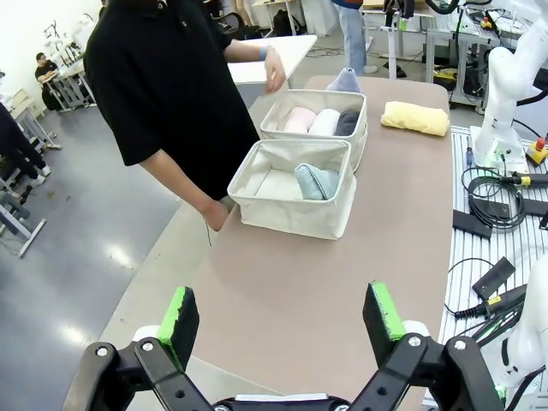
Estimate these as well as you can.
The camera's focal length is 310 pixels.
The point at (254, 324) appears at a camera distance of 67cm.
The distance of the point at (128, 267) from the point at (478, 63) is about 369cm.
As for the point at (478, 63) and the point at (128, 267), the farther away is the point at (478, 63).
The distance of the point at (139, 243) from the point at (422, 43) is about 401cm.
When the point at (260, 18) and the point at (139, 243) are compared by distance to the camera, the closer is the point at (139, 243).
Measured in 3D, the distance from the point at (50, 161) to the point at (254, 324) is 450cm.
